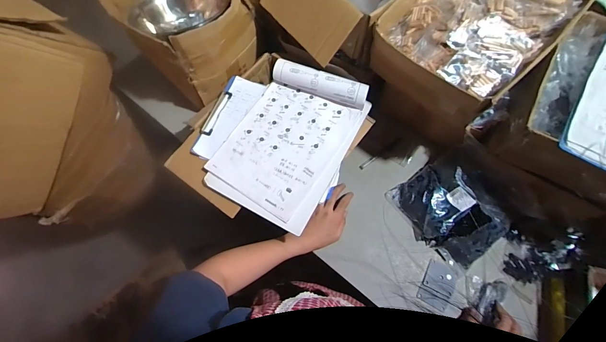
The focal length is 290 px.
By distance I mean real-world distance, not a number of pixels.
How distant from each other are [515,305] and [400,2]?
2.138 feet

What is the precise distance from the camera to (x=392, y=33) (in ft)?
1.944

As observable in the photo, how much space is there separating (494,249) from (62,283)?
77.19 inches

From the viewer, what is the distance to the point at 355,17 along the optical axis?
562mm

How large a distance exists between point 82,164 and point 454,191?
1.012m

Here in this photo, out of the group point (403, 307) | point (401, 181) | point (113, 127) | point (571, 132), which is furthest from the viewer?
point (113, 127)

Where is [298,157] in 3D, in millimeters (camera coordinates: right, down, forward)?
(-8, -28, 611)

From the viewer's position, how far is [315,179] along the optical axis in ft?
1.943

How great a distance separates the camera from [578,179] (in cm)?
53.0

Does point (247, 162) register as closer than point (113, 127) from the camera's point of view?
Yes

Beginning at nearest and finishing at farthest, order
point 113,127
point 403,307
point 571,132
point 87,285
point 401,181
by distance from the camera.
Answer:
point 571,132 → point 403,307 → point 401,181 → point 113,127 → point 87,285

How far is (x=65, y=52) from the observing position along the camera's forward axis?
2.032ft

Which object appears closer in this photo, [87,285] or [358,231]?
[358,231]

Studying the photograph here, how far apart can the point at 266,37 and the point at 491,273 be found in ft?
2.687

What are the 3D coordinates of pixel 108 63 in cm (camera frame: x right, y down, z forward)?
(-52.1, -28.9, 78.8)

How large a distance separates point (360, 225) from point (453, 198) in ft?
0.706

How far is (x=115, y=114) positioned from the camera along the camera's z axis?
0.882 meters

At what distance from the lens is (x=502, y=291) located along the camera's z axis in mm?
611

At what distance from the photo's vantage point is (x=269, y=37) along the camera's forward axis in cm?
80.5

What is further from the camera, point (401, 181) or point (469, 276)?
point (401, 181)

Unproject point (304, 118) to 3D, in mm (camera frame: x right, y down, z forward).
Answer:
(4, -114, 642)

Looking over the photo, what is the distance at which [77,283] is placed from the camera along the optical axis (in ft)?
5.097

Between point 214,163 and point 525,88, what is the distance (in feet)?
2.092
